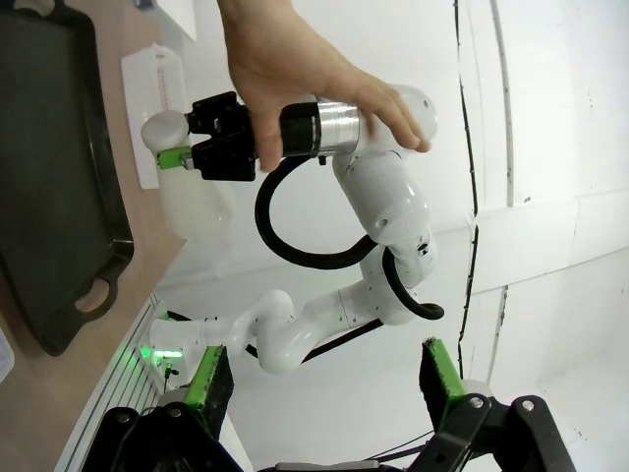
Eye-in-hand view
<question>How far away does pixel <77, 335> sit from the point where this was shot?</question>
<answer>35.2 cm.</answer>
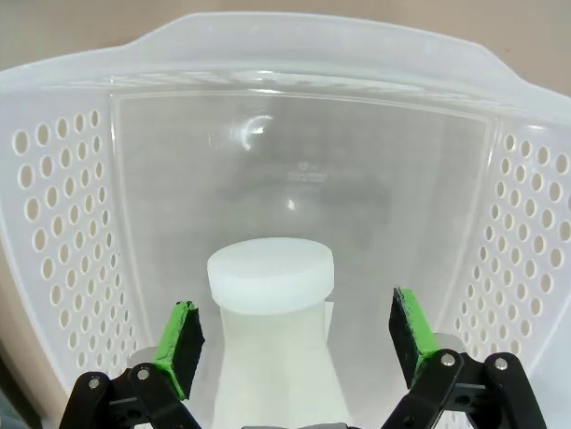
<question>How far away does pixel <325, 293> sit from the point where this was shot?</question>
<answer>12.5 cm.</answer>
